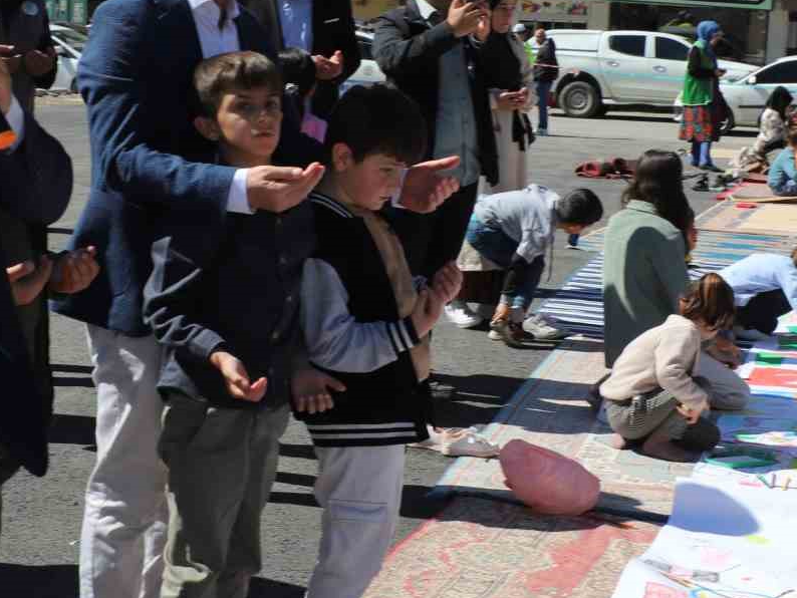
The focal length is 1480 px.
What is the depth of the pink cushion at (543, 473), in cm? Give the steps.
Edge pixels: (497, 459), (598, 501)
True size ≈ 40.6 cm
Size in the image = √((598 − 497)² + (501 − 459)²) = 109 px
Depth = focal length × true size ÷ size in the image = 1480 × 40.6 ÷ 109 = 551.3 cm
